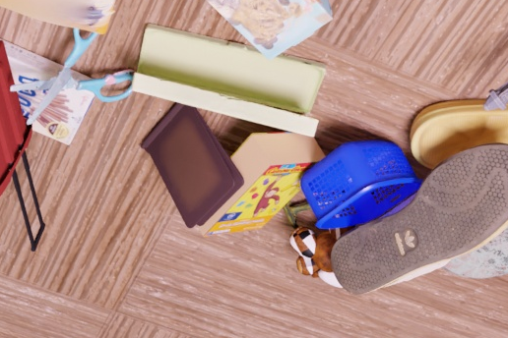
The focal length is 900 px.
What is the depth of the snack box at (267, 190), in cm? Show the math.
Edge pixels: (195, 229), (315, 139)
True size across the view ≈ 15.8 cm
Size in the image = √((315 − 195)² + (229 − 139)²) = 150 px
Depth = focal length × true size / size in the image = 900 × 15.8 / 150 = 94.8 cm
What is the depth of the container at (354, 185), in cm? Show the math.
Edge pixels: (312, 212), (403, 153)
True size across the view ≈ 11.2 cm
Size in the image = √((403 − 312)² + (212 − 153)²) = 108 px
Depth = focal length × true size / size in the image = 900 × 11.2 / 108 = 93.3 cm
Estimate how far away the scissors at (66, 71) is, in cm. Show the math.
Edge pixels: (10, 90), (133, 73)
True size across the view ≈ 12.1 cm
Size in the image = √((133 − 10)² + (90 − 73)²) = 124 px
Depth = focal length × true size / size in the image = 900 × 12.1 / 124 = 87.8 cm
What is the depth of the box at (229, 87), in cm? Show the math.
Edge pixels: (138, 55), (315, 100)
True size across the view ≈ 18.3 cm
Size in the image = √((315 − 138)² + (100 − 55)²) = 183 px
Depth = focal length × true size / size in the image = 900 × 18.3 / 183 = 90.0 cm
